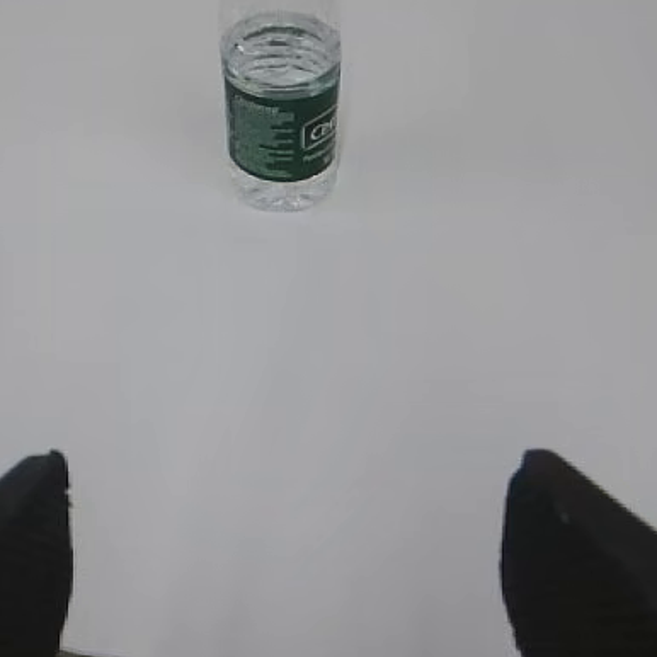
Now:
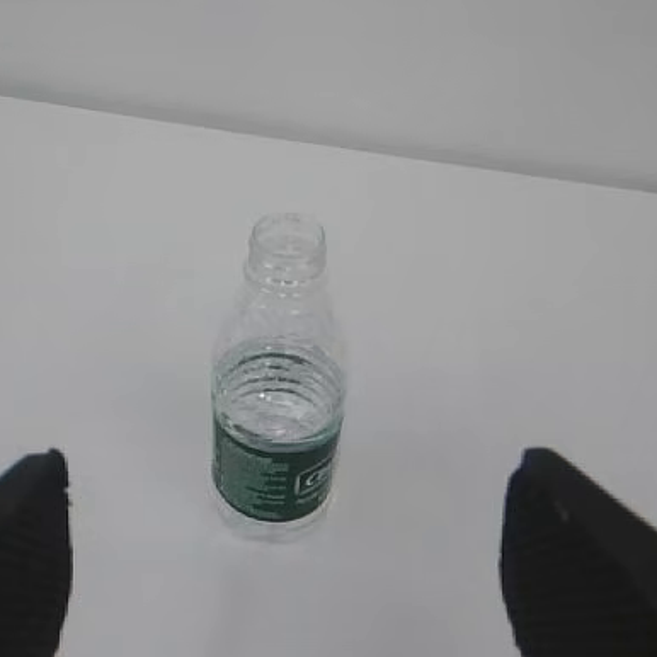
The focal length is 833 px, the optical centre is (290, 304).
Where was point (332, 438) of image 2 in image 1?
[332, 88]
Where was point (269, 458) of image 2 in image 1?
[276, 107]
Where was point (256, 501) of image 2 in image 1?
[268, 159]
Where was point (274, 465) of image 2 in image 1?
[281, 115]
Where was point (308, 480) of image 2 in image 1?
[313, 134]
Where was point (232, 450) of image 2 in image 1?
[243, 106]
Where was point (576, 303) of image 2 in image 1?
[562, 13]
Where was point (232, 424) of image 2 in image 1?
[241, 77]
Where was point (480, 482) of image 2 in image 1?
[471, 157]
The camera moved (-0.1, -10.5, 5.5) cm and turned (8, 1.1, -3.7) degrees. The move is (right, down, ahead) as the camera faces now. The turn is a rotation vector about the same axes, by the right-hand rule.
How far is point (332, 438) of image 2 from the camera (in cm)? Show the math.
In image 1: (332, 88)
Lens distortion: small
Corrected for the turn = (332, 88) rotated by (-8, -1.1, 3.7) degrees = (325, 211)
Parallax in y = 211 - 438 = -227 px
Pixels from centre = 211 - 304 = -93 px
Depth = (focal length * move down - pixels from centre * move ahead) / parallax = (833 * (-10.5) - (-93) * 5.5) / (-227) = (-8746.5 - (-511.5)) / (-227) = -8235 / (-227) = 36.3 cm
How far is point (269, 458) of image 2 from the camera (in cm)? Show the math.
In image 1: (276, 107)
Lens distortion: small
Corrected for the turn = (276, 107) rotated by (-8, -1.1, 3.7) degrees = (269, 226)
Parallax in y = 226 - 458 = -232 px
Pixels from centre = 226 - 304 = -78 px
Depth = (focal length * move down - pixels from centre * move ahead) / parallax = (833 * (-10.5) - (-78) * 5.5) / (-232) = (-8746.5 - (-429)) / (-232) = -8317.5 / (-232) = 35.9 cm
